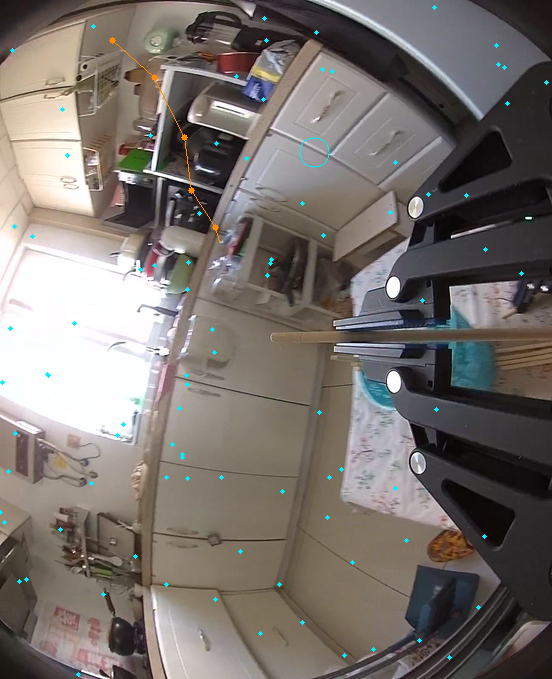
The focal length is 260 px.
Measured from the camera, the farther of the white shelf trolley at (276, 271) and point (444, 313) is the white shelf trolley at (276, 271).
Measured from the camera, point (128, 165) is 101.3 centimetres away.
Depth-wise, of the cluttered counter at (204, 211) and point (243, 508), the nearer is point (243, 508).
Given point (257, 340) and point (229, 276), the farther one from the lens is point (257, 340).
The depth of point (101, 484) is 117.3 centimetres.
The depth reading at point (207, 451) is 102.8 centimetres.
